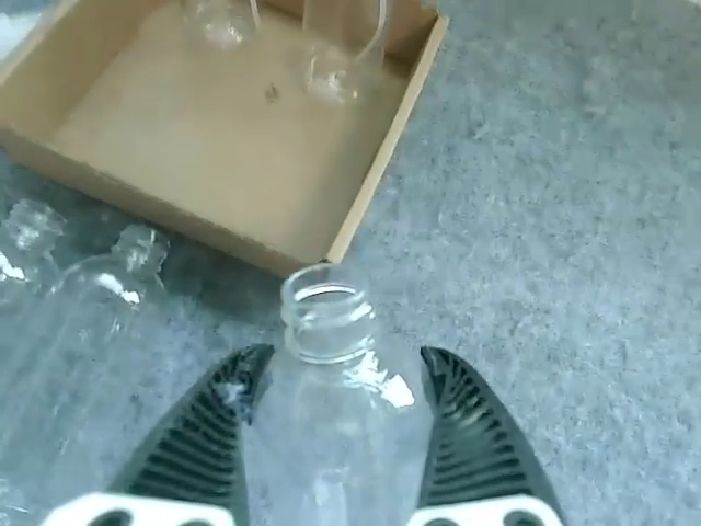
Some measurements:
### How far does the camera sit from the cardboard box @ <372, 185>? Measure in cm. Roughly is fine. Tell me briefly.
The distance between the lens and the cardboard box @ <372, 185> is 20 centimetres.

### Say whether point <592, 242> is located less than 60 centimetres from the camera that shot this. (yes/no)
yes

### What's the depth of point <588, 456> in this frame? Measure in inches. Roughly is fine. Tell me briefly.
The camera sees point <588, 456> at a depth of 9 inches.

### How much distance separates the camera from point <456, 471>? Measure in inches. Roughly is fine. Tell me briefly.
Point <456, 471> has a depth from the camera of 3 inches.

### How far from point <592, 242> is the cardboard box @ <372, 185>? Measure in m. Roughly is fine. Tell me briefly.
The distance from the cardboard box @ <372, 185> to point <592, 242> is 0.13 metres.

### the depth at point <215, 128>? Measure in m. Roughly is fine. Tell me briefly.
The estimated depth of point <215, 128> from the camera is 0.25 metres.

